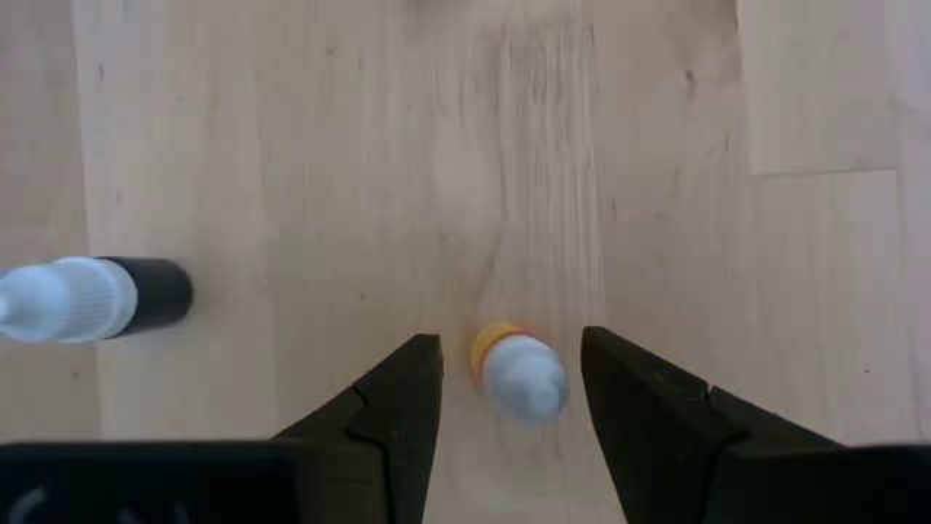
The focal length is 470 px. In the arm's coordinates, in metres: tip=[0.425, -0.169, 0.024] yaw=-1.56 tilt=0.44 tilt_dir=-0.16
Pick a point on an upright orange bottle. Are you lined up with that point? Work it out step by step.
Upright orange bottle: at (517, 371)
Spot straight below the gripper: (514, 344)
Gap right in the picture ~ -0.001 m
Gap up in the picture ~ -0.005 m
Picture right, in the arm's axes = (cos(yaw), sin(yaw)) = (cos(-1.56), sin(-1.56)) = (0.011, -1.000)
Picture up, in the arm's axes = (-sin(yaw), cos(yaw)) = (1.000, 0.011)
Move = gap right * picture right + gap up * picture up = -0.001 * (0.011, -1.000) + (-0.005) * (1.000, 0.011) = (-0.005, 0.001) m
Target = tip + move = (0.425, -0.169) + (-0.005, 0.001) = (0.420, -0.168) m
Length of the move = sqrt((-0.005)**2 + 0.001**2) = 0.005 m
Lined up (within 0.02 m)? 0.005 < 0.02, so yes
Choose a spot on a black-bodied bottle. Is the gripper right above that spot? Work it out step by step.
Black-bodied bottle: at (102, 296)
Spot straight below the gripper: (514, 344)
Gap right in the picture ~ -0.083 m
Gap up in the picture ~ 0.011 m
Picture right, in the arm's axes = (cos(yaw), sin(yaw)) = (cos(-1.56), sin(-1.56)) = (0.011, -1.000)
Picture up, in the arm's axes = (-sin(yaw), cos(yaw)) = (1.000, 0.011)
Move = gap right * picture right + gap up * picture up = -0.083 * (0.011, -1.000) + 0.011 * (1.000, 0.011) = (0.010, 0.083) m
Target = tip + move = (0.425, -0.169) + (0.010, 0.083) = (0.435, -0.086) m
Length of the move = sqrt(0.010**2 + 0.083**2) = 0.084 m
Lined up (within 0.02 m)? 0.084 >= 0.02, so no
